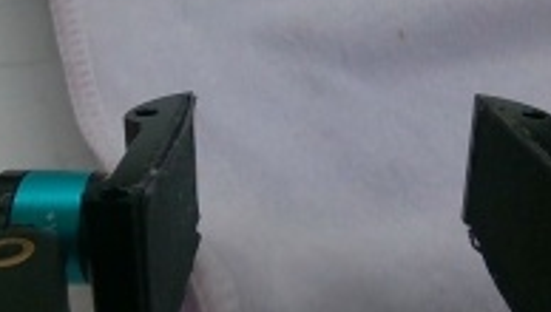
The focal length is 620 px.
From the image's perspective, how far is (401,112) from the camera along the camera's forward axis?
0.561 feet

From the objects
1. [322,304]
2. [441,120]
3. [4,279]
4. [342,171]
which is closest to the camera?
[4,279]

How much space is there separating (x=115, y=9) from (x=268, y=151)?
0.187ft

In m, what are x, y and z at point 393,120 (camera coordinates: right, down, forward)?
(0.032, -0.010, 0.169)

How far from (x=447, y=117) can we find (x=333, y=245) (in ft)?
0.227

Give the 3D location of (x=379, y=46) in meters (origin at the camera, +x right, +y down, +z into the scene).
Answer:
(0.030, -0.032, 0.177)

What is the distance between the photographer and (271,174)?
0.143m

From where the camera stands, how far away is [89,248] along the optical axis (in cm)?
7.4

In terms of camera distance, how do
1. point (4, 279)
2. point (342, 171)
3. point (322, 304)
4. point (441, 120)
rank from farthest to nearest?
point (441, 120) > point (342, 171) > point (322, 304) > point (4, 279)

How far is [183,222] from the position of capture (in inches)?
3.54

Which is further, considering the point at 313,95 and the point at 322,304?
the point at 313,95

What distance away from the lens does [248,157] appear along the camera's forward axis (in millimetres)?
144

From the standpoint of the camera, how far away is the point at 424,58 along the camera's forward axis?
0.181m

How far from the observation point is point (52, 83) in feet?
0.540

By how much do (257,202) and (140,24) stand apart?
0.063m

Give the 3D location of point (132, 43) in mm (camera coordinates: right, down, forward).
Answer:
(-37, -29, 158)

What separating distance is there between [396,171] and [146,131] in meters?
0.088

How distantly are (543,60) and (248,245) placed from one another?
13.2 cm

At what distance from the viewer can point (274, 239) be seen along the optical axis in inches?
4.66

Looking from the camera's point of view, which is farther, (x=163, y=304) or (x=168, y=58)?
(x=168, y=58)

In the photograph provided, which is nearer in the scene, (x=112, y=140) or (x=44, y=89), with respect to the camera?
(x=112, y=140)

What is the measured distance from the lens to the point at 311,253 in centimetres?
11.6

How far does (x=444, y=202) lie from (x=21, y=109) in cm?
11.1
